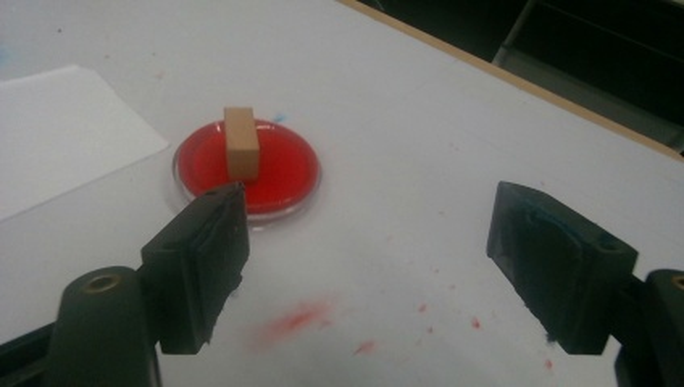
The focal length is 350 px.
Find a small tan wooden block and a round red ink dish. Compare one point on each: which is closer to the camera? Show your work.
Small tan wooden block: at (241, 142), depth ≈ 16.8 cm
Round red ink dish: at (283, 168), depth ≈ 19.9 cm
Compare the depths: 16.8 < 19.9
Closer to the camera: small tan wooden block
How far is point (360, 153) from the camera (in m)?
0.25
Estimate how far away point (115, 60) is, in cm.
25.9
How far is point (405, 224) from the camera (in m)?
0.21
